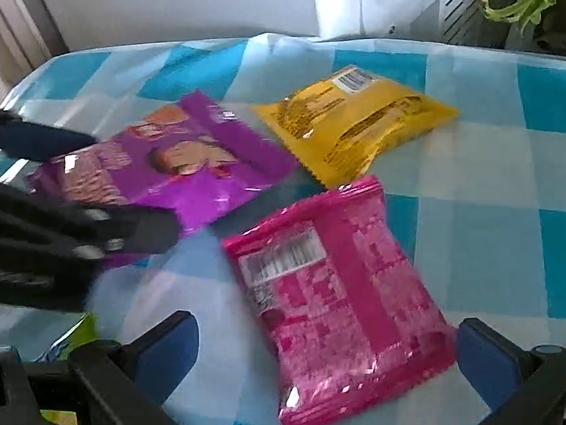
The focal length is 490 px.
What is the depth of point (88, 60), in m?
0.314
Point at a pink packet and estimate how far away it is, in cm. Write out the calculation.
Position in the image: (355, 328)
Endpoints: (267, 332), (415, 271)
Size in pixels = sqrt((415 - 267)^2 + (332 - 271)^2) = 160 px
Actual size ≈ 5.8 cm
Depth = focal length * actual size / size in pixels = 490 * 5.8 / 160 = 17.8 cm
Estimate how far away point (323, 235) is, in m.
0.188
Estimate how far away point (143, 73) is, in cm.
29.0
